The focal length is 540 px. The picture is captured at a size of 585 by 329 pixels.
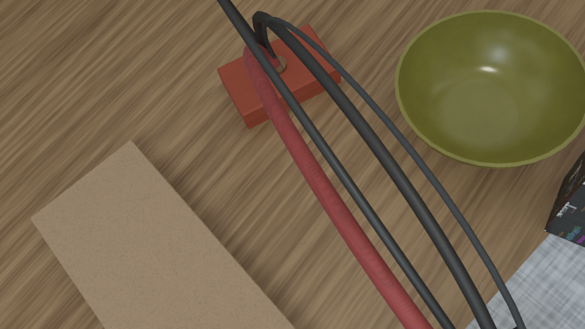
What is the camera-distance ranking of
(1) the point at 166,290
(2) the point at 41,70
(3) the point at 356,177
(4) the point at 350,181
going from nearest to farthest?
1. (4) the point at 350,181
2. (1) the point at 166,290
3. (3) the point at 356,177
4. (2) the point at 41,70

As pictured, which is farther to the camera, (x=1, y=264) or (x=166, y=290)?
(x=1, y=264)

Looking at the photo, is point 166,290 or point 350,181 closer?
point 350,181

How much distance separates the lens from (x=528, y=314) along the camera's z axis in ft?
1.28

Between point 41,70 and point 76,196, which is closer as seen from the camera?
point 76,196

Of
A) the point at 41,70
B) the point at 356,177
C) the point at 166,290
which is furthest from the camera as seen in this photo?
the point at 41,70

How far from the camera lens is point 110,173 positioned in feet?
1.53

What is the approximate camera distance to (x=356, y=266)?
1.393 feet

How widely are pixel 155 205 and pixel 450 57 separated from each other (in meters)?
0.28

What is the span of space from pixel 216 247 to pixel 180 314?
56 millimetres

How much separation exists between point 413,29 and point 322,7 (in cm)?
9.4

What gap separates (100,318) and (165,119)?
189 mm

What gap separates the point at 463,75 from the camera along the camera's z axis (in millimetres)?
483

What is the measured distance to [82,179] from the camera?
18.45 inches

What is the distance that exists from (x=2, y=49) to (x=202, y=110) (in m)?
0.24

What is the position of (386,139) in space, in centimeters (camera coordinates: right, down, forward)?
(8.1, -2.2, 47.0)

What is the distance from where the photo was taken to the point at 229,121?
500mm

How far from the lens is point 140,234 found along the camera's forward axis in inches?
17.27

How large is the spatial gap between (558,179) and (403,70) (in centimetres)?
15.1

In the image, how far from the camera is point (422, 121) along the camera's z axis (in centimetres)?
45.6

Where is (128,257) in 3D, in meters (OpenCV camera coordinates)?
(-0.130, 0.074, 0.431)

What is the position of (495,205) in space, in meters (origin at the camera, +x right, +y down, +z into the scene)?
(0.161, 0.032, 0.432)

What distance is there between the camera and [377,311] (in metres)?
0.41
